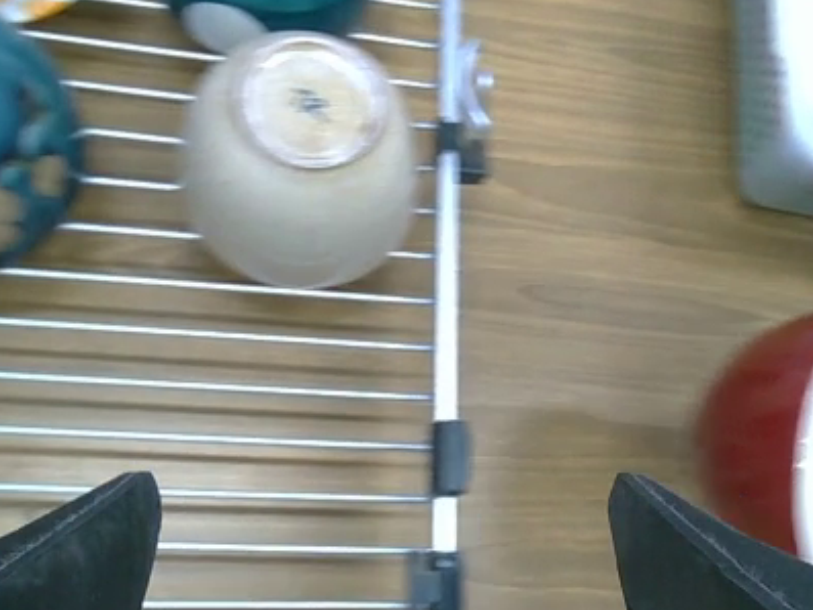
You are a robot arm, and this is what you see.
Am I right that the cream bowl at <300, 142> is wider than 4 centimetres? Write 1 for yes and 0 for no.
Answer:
1
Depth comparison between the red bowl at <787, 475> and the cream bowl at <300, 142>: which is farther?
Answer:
The cream bowl.
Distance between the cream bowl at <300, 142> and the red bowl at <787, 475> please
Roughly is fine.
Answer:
22 centimetres.
